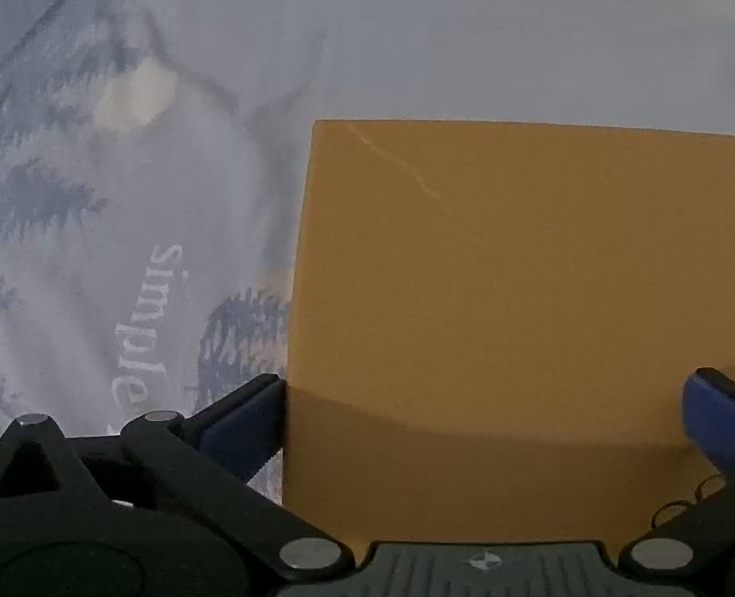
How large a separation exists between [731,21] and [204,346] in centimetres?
51.3

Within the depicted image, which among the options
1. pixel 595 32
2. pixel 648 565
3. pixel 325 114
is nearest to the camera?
pixel 648 565

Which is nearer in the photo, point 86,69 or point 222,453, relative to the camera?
point 222,453

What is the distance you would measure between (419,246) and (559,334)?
4.1 cm

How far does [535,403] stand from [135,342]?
204 mm

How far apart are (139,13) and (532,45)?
0.32 m

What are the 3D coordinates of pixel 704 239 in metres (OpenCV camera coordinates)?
(0.087, -0.014, 0.137)

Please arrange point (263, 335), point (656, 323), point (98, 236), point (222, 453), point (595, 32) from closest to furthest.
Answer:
point (222, 453) → point (656, 323) → point (263, 335) → point (98, 236) → point (595, 32)

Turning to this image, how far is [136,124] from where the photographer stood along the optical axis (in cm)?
35.1

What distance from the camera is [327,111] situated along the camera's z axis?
1.148ft

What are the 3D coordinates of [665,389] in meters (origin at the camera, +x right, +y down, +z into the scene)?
(0.068, 0.023, 0.124)

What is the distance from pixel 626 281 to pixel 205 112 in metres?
0.29

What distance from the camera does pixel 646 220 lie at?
141 millimetres

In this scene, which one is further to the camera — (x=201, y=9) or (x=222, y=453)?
(x=201, y=9)

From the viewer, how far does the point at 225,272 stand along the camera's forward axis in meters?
0.29

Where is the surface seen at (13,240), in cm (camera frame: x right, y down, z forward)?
(-21.4, -2.8, 30.8)

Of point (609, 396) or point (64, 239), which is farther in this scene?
point (64, 239)

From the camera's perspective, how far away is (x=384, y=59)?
38.0 cm

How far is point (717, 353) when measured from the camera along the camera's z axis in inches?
4.94

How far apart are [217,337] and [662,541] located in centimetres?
23.2

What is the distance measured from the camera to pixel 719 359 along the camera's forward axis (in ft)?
0.41

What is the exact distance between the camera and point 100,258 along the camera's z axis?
0.30 m

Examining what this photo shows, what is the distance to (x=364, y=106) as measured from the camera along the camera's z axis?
35.3 centimetres
